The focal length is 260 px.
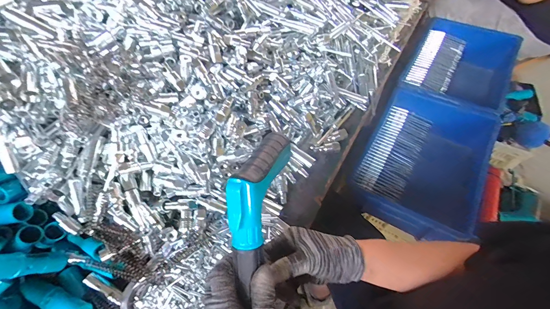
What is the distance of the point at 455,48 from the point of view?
97.4cm

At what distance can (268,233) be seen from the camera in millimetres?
444

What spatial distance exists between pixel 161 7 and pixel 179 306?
0.52m

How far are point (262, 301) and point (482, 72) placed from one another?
1107mm

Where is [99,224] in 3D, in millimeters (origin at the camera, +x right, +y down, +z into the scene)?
(-281, 112, 423)

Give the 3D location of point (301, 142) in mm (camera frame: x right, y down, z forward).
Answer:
(54, -26, 548)

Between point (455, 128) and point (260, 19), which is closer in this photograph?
point (260, 19)

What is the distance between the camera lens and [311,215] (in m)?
0.49

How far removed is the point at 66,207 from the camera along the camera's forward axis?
1.459ft

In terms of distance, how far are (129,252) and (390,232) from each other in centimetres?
83.2

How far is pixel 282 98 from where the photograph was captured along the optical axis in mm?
539

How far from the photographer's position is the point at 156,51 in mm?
451

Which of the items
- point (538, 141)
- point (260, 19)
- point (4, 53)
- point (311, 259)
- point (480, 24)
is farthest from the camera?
point (480, 24)

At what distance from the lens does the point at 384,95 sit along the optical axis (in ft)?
2.88

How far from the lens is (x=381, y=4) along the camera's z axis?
71.1 centimetres

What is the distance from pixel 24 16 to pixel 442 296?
28.90 inches

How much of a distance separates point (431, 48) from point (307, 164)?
2.609 feet

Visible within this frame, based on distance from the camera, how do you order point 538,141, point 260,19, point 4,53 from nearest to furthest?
point 4,53 < point 260,19 < point 538,141

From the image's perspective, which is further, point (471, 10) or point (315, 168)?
point (471, 10)

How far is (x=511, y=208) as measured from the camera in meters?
0.69

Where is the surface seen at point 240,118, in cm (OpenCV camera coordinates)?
(-6.4, -6.9, 49.9)

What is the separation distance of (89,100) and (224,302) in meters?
0.38

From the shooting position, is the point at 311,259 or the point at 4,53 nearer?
the point at 311,259
